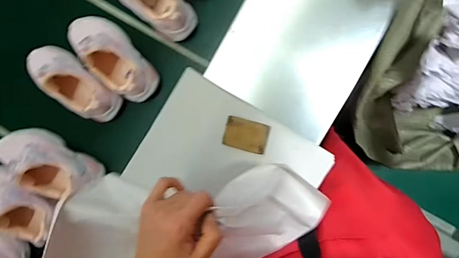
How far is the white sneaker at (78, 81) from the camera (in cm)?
61.0
